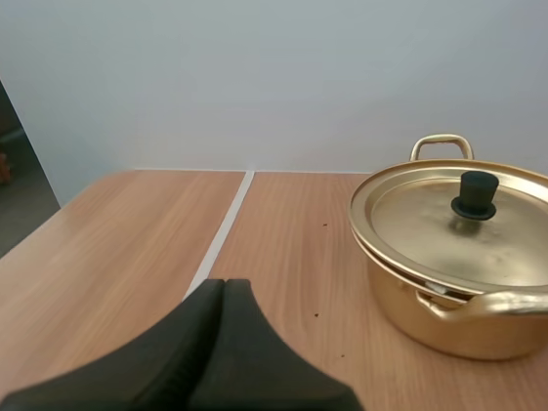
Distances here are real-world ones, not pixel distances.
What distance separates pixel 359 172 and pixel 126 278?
11.94 inches

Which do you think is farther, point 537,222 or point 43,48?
point 43,48

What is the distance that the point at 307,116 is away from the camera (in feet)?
1.510

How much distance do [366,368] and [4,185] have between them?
227.7 cm

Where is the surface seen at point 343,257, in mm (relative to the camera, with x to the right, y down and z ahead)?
(63, 47, 349)

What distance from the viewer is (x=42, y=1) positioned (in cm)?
43.4

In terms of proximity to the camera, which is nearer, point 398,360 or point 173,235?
point 398,360

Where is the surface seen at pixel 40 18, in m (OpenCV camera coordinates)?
(-0.282, -0.227, 0.445)

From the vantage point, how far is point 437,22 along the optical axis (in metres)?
0.382

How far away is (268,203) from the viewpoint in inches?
17.32

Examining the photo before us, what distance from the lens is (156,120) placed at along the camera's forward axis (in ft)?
1.635

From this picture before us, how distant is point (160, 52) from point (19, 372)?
1.164 feet

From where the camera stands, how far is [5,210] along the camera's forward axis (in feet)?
5.704

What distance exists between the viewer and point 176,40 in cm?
43.5

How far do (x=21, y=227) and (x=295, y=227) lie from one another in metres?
1.630

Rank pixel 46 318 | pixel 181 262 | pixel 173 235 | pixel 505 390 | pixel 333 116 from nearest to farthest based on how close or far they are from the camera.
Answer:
pixel 505 390
pixel 46 318
pixel 181 262
pixel 173 235
pixel 333 116

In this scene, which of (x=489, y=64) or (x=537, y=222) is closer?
(x=537, y=222)

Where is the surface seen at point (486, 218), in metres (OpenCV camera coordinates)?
(0.140, 0.008, 0.251)

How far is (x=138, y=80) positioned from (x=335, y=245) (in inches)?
12.59

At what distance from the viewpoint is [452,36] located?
1.267 ft

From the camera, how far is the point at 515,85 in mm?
400

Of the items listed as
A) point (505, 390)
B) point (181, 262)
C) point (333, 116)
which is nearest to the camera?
point (505, 390)

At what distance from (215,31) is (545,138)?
0.388m
